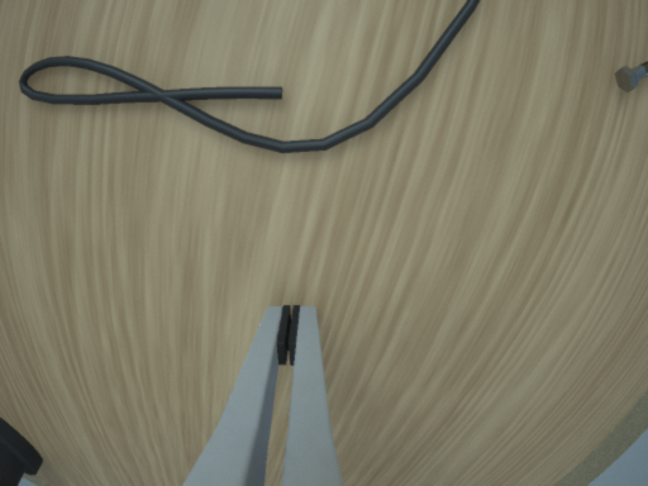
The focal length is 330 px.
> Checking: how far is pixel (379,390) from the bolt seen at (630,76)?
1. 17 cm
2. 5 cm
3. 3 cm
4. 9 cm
1.
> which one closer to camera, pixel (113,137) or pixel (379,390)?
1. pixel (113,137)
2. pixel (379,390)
1.
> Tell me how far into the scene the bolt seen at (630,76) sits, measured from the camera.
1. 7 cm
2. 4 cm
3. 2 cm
1.
